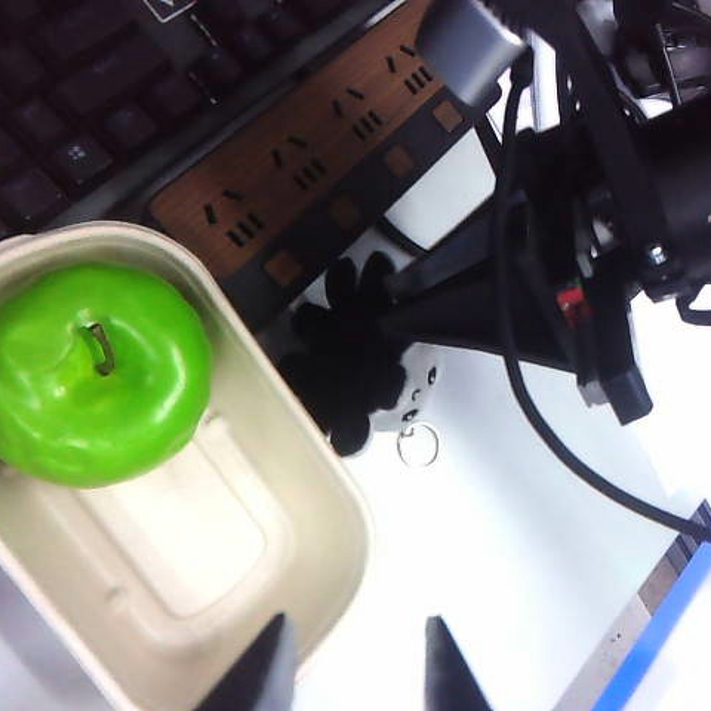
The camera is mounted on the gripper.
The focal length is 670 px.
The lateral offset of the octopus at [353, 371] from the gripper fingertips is one inch to the left.
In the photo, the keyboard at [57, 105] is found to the left of the gripper.
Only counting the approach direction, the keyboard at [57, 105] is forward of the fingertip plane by eight inches.
